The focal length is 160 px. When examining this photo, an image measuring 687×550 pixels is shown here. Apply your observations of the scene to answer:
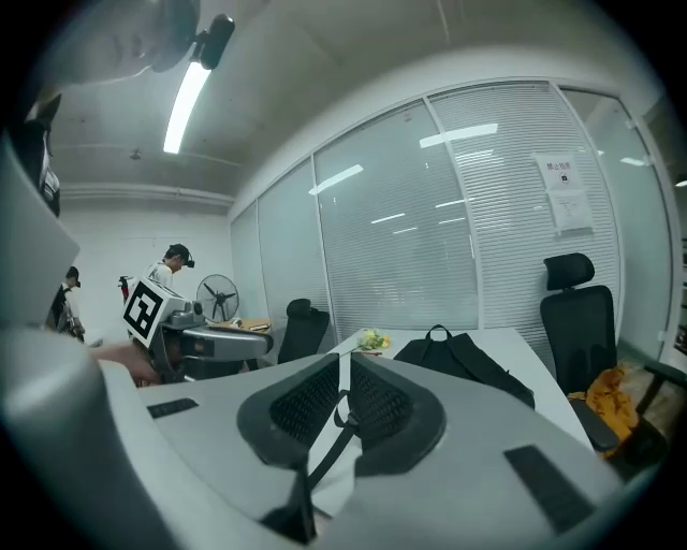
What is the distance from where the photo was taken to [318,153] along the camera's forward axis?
1332 mm

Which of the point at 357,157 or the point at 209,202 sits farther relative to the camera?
the point at 209,202

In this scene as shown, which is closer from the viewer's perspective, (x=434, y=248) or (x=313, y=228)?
(x=434, y=248)

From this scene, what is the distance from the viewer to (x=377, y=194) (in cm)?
106.9

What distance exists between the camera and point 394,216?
1.021 metres

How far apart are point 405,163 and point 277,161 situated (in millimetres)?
1569

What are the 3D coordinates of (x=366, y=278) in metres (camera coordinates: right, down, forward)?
(0.162, 0.042, 1.170)

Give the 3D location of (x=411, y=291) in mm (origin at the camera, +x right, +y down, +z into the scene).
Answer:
(433, 120, 995)

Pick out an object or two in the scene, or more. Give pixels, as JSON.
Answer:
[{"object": "backpack", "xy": [462, 360]}]

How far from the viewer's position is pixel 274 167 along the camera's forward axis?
5.642 ft

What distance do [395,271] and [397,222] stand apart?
1.050ft

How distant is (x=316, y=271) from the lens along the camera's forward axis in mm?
1425

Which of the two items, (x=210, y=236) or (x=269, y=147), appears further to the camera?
(x=210, y=236)

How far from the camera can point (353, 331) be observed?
1.255 meters

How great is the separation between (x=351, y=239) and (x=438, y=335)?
88.0 centimetres

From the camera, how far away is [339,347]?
0.898m

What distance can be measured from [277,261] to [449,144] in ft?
6.089

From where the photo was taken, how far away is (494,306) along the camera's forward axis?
71.6 cm
